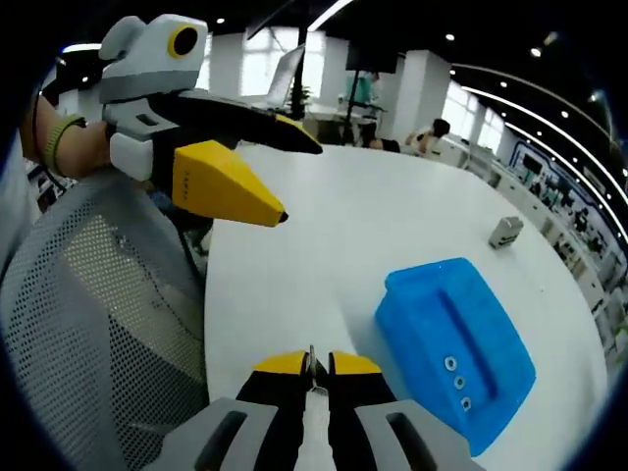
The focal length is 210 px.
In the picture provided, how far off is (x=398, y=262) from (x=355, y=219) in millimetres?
97

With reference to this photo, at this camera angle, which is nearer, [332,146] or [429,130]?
[332,146]

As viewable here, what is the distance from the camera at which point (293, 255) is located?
0.774ft

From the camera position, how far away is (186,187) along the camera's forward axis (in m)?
0.066

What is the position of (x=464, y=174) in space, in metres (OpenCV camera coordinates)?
(0.705, -0.372, 0.752)

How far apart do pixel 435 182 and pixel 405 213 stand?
0.301 meters

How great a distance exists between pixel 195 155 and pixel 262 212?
34mm

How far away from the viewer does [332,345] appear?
0.163m

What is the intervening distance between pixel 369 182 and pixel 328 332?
350 mm

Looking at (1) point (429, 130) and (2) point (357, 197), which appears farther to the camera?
(1) point (429, 130)

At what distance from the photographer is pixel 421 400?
116 millimetres

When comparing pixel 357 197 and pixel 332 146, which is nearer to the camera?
pixel 357 197

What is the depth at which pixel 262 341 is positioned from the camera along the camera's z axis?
6.22 inches

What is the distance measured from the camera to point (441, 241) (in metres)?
0.296

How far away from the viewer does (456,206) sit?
1.384ft

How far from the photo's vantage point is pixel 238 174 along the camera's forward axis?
67 millimetres

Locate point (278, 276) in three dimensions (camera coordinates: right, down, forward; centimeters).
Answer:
(-4.0, 2.5, 21.1)

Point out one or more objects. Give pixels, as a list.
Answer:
- tweezers (312,354)
